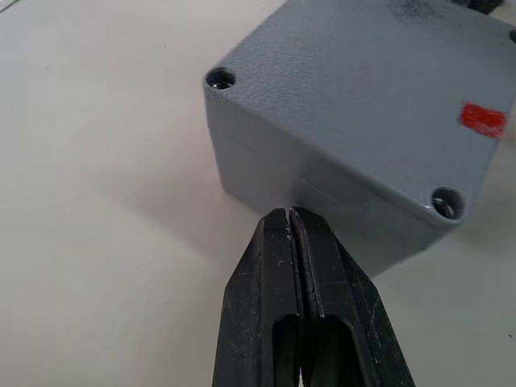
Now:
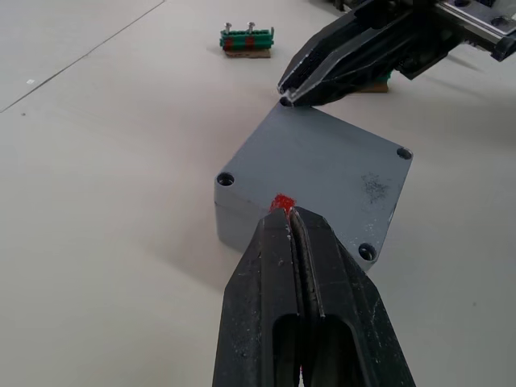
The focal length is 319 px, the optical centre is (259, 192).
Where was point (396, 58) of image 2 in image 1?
out of view
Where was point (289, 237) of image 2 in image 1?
on the gripper
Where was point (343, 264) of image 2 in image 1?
on the gripper
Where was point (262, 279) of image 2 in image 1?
on the gripper
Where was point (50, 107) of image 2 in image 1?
[24, 31]
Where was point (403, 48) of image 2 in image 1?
out of view
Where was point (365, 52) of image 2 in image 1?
out of view
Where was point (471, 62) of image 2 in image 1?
out of view
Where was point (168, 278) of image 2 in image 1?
[181, 270]
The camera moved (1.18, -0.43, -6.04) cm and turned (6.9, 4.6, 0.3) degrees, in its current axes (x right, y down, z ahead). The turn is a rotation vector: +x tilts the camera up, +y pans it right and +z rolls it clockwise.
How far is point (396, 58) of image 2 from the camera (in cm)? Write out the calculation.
Match in image 1: out of view, so can't triangulate
Depth ≈ 15.4 cm
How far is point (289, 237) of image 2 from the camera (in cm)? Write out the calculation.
Match in image 1: it moves with the camera, so can't triangulate
Depth ≈ 7.5 cm
